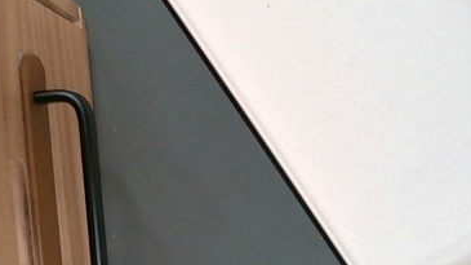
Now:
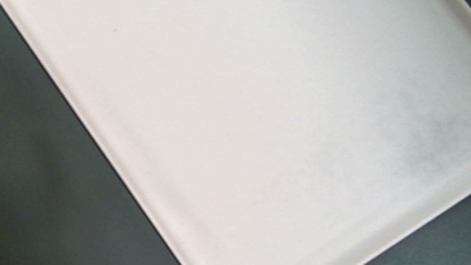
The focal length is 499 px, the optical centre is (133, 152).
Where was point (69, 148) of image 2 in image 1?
[217, 123]
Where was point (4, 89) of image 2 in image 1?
[153, 63]
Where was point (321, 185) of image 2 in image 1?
out of view
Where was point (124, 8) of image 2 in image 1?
out of view
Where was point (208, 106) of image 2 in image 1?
[364, 85]
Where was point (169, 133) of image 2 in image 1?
[322, 111]
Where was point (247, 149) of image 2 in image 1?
[403, 129]
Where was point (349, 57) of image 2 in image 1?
out of view
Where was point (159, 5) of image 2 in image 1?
out of view
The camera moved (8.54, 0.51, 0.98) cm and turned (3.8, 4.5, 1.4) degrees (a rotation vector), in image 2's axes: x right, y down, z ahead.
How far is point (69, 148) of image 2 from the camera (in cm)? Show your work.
In image 1: (217, 123)
Lens distortion: small
With the camera's turn undone = (217, 123) rotated by (-3.8, -4.5, -1.4) degrees = (177, 155)
Shift in x = 177 - 69 = 108 px
Pixels from centre = 177 - 133 = 44 px
Depth = (focal length * move right - pixels from centre * move ahead) / shift = (499 * 8.54 - 44 * 0.98) / 108 = (4261.46 - 43.12) / 108 = 4218.34 / 108 = 39.1 cm
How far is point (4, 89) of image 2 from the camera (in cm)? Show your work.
In image 1: (153, 63)
Lens distortion: small
With the camera's turn undone = (153, 63) rotated by (-3.8, -4.5, -1.4) degrees = (112, 97)
Shift in x = 112 - 4 = 108 px
Pixels from centre = 112 - 133 = -21 px
Depth = (focal length * move right - pixels from centre * move ahead) / shift = (499 * 8.54 - (-21) * 0.98) / 108 = (4261.46 - (-20.58)) / 108 = 4282.04 / 108 = 39.6 cm
